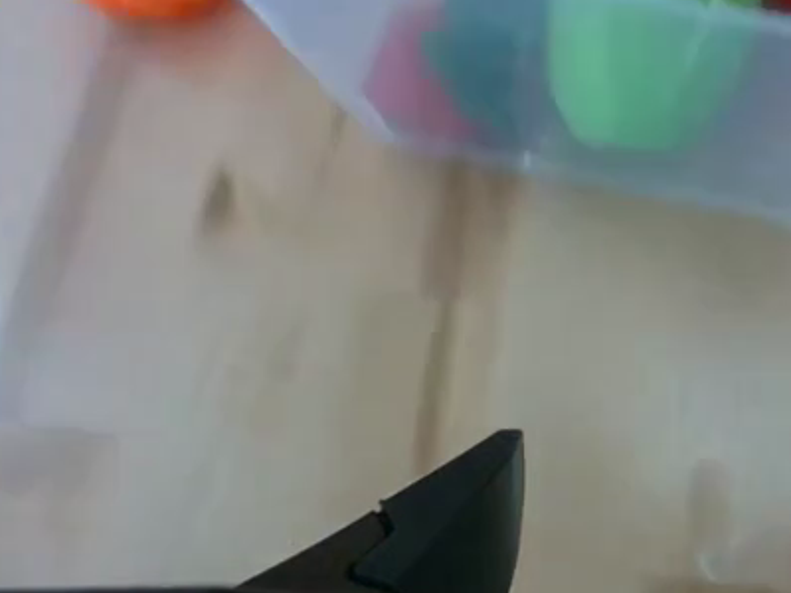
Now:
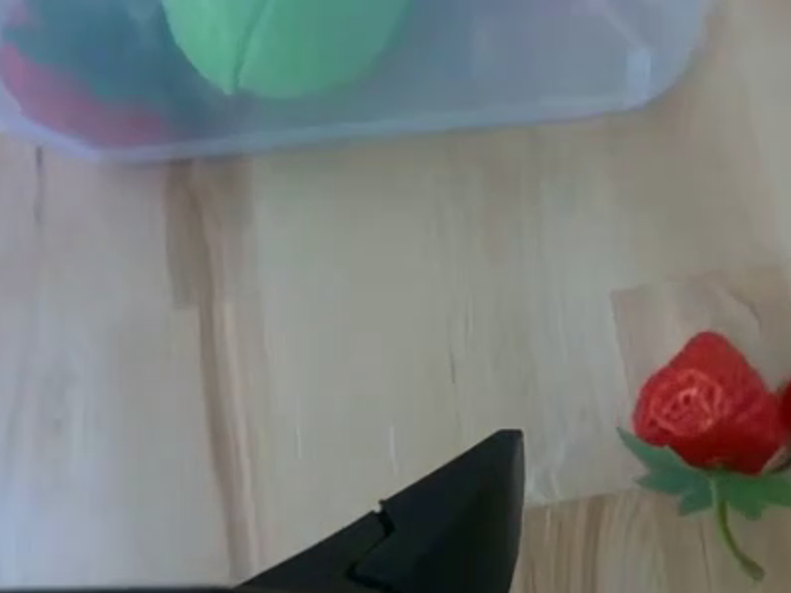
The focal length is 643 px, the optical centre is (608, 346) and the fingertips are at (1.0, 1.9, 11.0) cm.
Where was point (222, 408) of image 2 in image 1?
[435, 403]
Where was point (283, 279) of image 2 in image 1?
[524, 300]
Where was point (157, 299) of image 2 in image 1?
[406, 284]
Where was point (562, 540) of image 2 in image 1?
out of view
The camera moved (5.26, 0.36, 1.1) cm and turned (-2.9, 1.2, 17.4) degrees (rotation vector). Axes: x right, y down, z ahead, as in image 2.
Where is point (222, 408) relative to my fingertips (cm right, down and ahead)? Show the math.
Same point in image 1: (435, 403)
Lens distortion: small
Without the rotation = (435, 403) rotated by (2.9, -1.2, -17.4) degrees = (442, 422)
Shift in x = 442 - 222 = 220 px
Pixels from centre = 442 - 608 = -166 px
Depth = (focal length * move right - pixels from centre * move ahead) / shift = (643 * 5.26 - (-166) * 1.1) / 220 = (3382.18 - (-182.6)) / 220 = 3564.78 / 220 = 16.2 cm
Right of the camera = (x - centre x) * depth / focal length = (222 - 608) * 16.2 / 643 = -9.7 cm
Down from the camera = (y - centre y) * depth / focal length = (408 - 346) * 16.2 / 643 = 1.6 cm
From the fingertips = (right, down, depth) - fingertips = (-9.7, 1.6, 16.2) - (1.0, 1.9, 11.0) = (-10.7, -0.3, 5.2) cm
Between the fingers? no
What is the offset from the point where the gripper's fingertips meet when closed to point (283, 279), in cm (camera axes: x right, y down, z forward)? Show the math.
Same point in image 1: (524, 300)
Lens distortion: small
Without the rotation = (524, 300) rotated by (2.9, -1.2, -17.4) degrees = (495, 297)
Shift in x = 495 - 283 = 212 px
Pixels from centre = 495 - 608 = -113 px
Depth = (focal length * move right - pixels from centre * move ahead) / shift = (643 * 5.26 - (-113) * 1.1) / 212 = (3382.18 - (-124.3)) / 212 = 3506.48 / 212 = 16.5 cm
Right of the camera = (x - centre x) * depth / focal length = (283 - 608) * 16.5 / 643 = -8.3 cm
Down from the camera = (y - centre y) * depth / focal length = (279 - 346) * 16.5 / 643 = -1.7 cm
From the fingertips = (right, down, depth) - fingertips = (-8.3, -1.7, 16.5) - (1.0, 1.9, 11.0) = (-9.3, -3.6, 5.5) cm
Between the fingers? no
